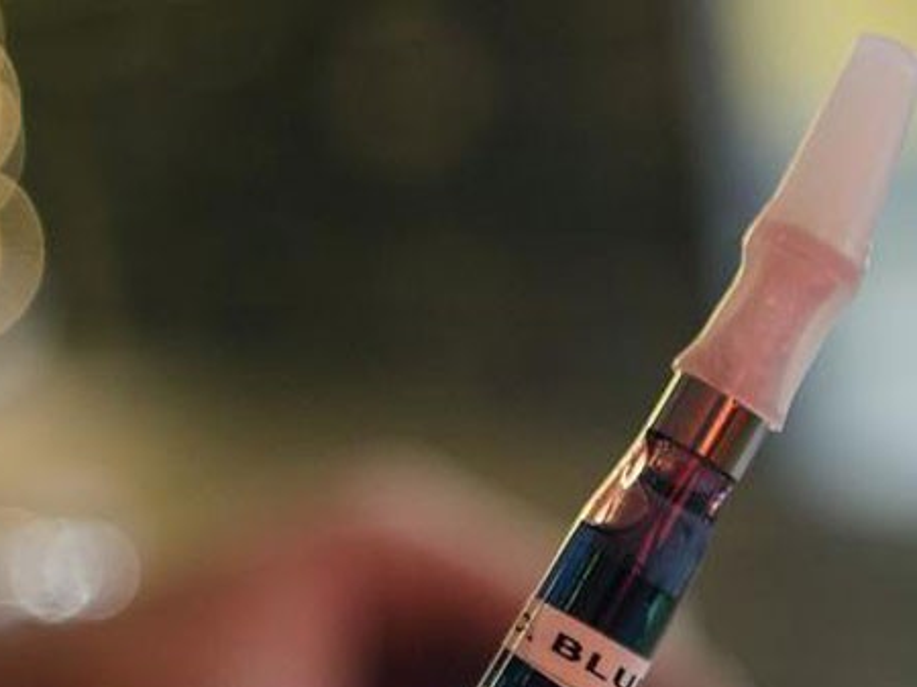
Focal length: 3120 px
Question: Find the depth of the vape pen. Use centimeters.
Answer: about 25.7 centimeters

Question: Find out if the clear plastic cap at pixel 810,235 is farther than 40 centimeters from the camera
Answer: no

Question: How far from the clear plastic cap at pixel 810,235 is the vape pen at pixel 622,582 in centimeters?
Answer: about 3.2 centimeters

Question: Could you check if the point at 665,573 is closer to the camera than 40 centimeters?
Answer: yes

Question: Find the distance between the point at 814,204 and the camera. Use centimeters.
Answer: about 25.5 centimeters

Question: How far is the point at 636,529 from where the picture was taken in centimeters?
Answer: about 25.8 centimeters

